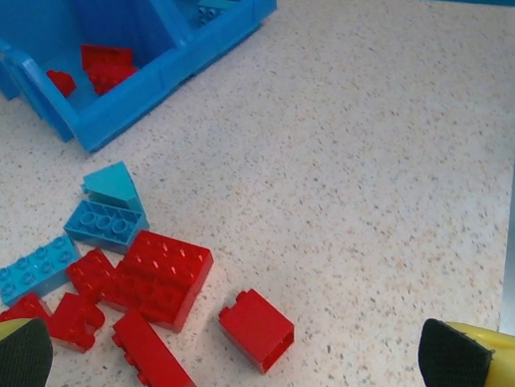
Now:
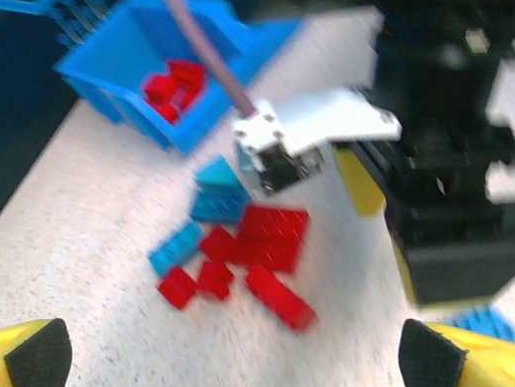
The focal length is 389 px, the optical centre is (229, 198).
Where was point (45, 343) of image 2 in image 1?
on the gripper
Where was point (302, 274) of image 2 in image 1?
[189, 332]
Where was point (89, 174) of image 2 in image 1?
out of view
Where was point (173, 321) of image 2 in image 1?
hidden
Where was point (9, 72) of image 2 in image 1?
out of view
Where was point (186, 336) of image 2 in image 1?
out of view
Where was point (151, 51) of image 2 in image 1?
[72, 25]
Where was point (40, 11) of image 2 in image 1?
out of view
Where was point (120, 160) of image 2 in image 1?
out of view
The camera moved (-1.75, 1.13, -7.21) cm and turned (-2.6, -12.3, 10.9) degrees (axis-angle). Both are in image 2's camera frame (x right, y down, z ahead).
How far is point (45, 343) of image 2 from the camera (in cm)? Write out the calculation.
Same point in image 1: it moves with the camera, so can't triangulate
Estimated depth ≈ 8.3 cm
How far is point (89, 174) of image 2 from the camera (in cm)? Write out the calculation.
Same point in image 1: out of view, so can't triangulate
Estimated depth ≈ 57.5 cm
